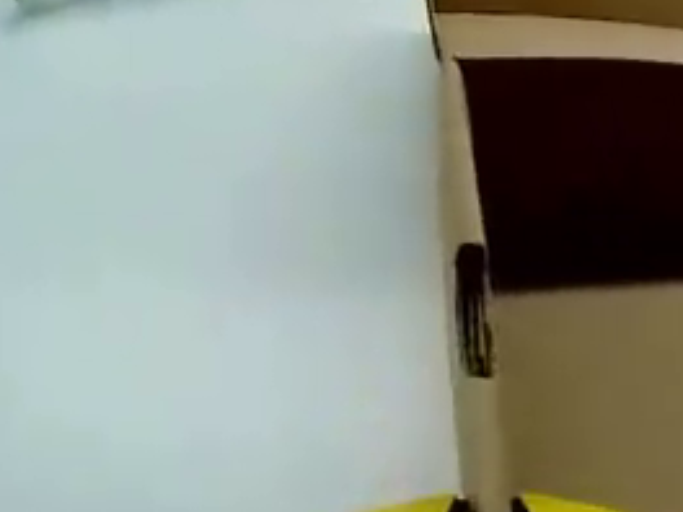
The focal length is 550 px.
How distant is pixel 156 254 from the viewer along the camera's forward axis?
236mm

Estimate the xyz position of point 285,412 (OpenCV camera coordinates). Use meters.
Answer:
(-0.021, 0.054, 0.188)

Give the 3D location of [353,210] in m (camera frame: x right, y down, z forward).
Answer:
(0.005, -0.019, 0.232)

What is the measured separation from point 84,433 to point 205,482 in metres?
0.06

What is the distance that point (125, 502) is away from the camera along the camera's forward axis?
0.583 ft

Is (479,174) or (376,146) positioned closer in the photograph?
(479,174)

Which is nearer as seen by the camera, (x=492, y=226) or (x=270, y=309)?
(x=492, y=226)

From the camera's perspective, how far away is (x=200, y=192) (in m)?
0.25

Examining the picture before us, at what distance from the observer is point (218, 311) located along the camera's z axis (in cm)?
21.5

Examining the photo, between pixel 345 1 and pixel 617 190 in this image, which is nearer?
pixel 617 190

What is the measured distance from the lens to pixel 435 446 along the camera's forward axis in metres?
0.17

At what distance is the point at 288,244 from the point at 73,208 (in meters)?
0.13

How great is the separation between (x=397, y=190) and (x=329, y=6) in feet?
0.54

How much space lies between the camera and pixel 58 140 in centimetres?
29.7

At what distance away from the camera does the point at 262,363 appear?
7.86 inches

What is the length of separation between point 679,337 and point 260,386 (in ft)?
0.50

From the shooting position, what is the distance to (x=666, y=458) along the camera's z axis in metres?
0.15

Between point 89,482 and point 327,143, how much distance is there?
18.2 cm

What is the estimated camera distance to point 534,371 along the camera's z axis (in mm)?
172

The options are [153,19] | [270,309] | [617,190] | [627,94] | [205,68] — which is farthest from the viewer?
[153,19]

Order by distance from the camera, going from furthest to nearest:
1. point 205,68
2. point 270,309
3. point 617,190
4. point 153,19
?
point 153,19 > point 205,68 > point 270,309 > point 617,190

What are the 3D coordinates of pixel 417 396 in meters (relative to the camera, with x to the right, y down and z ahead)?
(0.025, 0.049, 0.183)

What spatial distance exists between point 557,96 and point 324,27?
0.21 metres
